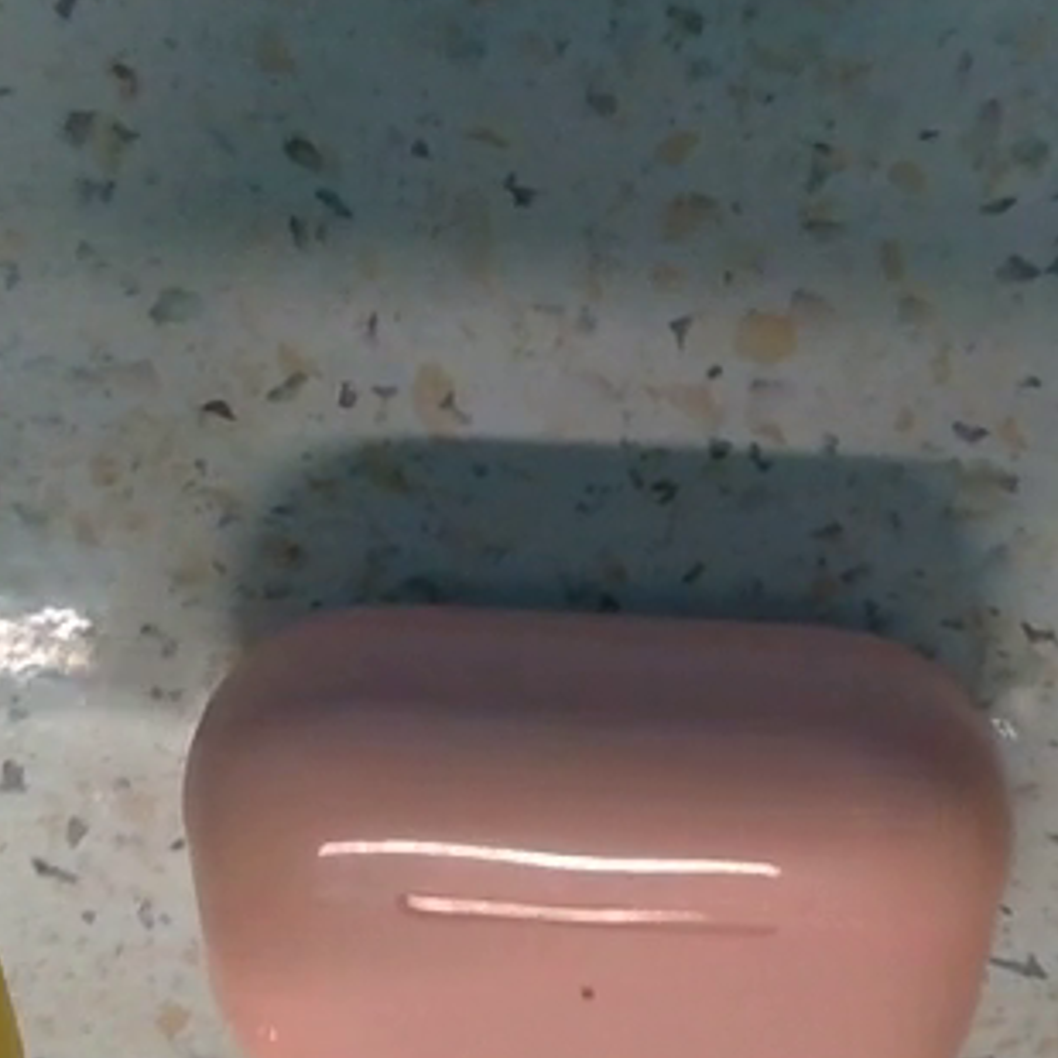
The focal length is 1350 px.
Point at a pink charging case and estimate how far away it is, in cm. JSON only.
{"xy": [604, 878], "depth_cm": 8.9}
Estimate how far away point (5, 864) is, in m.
0.119
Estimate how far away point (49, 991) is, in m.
0.125
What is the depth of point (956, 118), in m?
0.088
